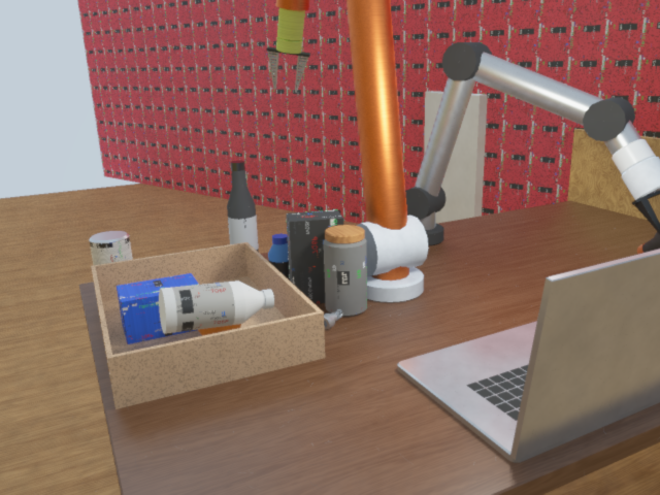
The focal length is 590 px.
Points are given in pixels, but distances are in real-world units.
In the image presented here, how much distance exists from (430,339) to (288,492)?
394 millimetres

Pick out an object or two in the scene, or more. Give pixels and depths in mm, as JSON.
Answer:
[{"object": "jar", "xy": [345, 269], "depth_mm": 996}, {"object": "laptop", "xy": [597, 345], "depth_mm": 627}]

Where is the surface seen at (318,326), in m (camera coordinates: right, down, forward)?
(-0.017, 0.117, 0.872)

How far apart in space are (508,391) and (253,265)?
58.8 cm

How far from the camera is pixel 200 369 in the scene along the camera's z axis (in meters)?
0.814

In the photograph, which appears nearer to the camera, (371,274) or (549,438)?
(549,438)

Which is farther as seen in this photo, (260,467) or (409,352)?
(409,352)

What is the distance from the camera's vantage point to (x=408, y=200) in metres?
1.387

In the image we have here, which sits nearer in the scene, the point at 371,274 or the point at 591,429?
the point at 591,429

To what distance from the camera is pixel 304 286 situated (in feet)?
3.526

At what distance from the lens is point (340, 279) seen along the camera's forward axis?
1003mm

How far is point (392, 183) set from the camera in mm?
1058

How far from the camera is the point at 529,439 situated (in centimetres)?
63.7

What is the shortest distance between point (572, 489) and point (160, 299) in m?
1.165

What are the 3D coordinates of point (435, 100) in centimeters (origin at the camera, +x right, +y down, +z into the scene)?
(47.3, -65.8, 261.9)

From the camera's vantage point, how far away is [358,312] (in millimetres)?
1027

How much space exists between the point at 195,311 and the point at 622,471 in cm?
126.1

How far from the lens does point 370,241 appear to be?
1063mm
